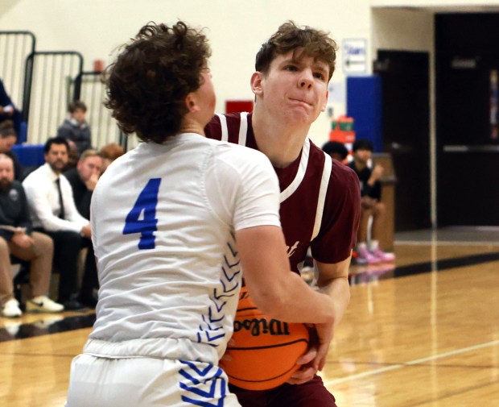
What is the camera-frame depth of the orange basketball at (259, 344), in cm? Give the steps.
Edges: (243, 286), (273, 388)
Physical size across the view ≈ 25.5 cm
Size in the image = √((273 - 243)² + (388 - 286)²) = 106 px
Focal length ≈ 1540 px
Depth = focal length · physical size / size in the image = 1540 · 25.5 / 106 = 370.5 cm
